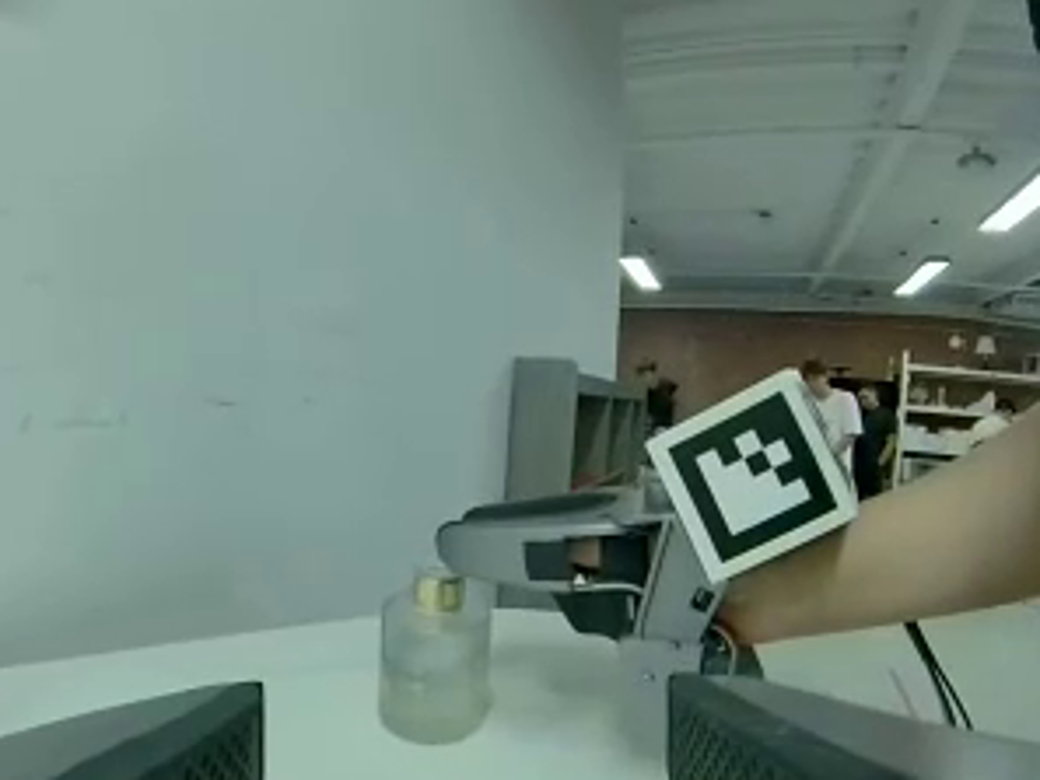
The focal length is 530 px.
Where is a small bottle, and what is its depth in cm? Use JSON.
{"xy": [432, 627], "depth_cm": 29.4}
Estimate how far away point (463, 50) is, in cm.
87.6
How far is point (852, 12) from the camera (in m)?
1.73
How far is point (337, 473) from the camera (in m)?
0.68
